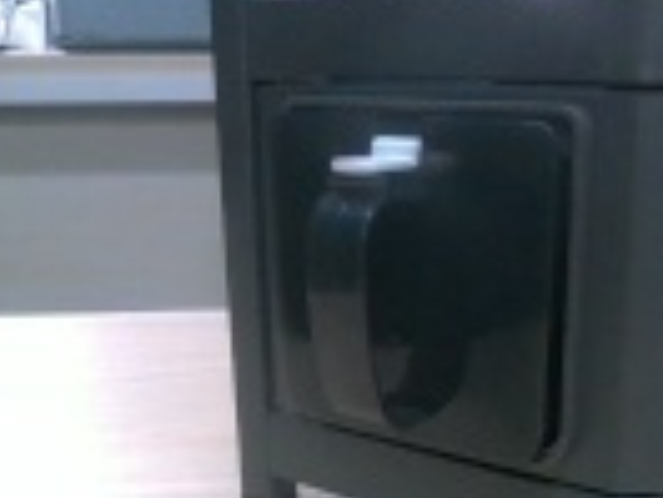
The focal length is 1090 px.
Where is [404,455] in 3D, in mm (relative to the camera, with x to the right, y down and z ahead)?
(20, 58, 301)

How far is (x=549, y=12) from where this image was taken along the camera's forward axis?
0.257 meters

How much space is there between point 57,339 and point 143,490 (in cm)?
21.4

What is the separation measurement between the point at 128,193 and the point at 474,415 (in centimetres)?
141.3

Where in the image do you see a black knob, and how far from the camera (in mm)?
(394, 294), 270 mm

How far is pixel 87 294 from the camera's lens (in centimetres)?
167.1

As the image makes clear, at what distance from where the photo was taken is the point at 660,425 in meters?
0.259

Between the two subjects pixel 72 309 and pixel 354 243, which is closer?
pixel 354 243

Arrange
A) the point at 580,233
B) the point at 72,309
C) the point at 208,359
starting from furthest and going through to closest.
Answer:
the point at 72,309 > the point at 208,359 > the point at 580,233

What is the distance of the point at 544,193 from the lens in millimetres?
257

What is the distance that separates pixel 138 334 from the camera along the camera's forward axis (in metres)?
0.571

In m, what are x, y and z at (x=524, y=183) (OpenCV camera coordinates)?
(0.046, -0.015, 0.261)

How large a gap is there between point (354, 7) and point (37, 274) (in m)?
1.438

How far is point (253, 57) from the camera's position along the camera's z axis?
31.6 centimetres

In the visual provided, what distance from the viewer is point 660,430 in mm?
259

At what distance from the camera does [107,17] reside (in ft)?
6.388

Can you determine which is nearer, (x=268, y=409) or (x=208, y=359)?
(x=268, y=409)

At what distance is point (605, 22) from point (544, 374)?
0.271ft
